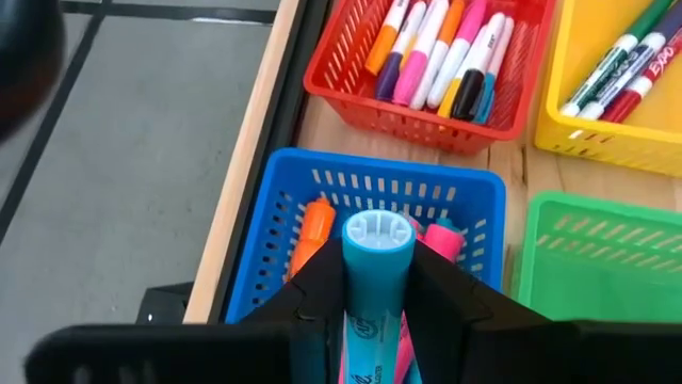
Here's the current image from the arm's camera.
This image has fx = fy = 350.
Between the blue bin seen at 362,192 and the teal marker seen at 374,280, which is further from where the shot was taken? the blue bin
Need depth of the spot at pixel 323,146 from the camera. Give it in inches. 9.3 inches
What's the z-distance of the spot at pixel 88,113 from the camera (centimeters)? 130.0 centimeters
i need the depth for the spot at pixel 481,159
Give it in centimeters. 21.6 centimeters
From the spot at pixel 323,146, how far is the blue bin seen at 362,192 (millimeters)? 60 millimeters
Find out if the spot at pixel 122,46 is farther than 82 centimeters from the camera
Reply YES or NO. YES
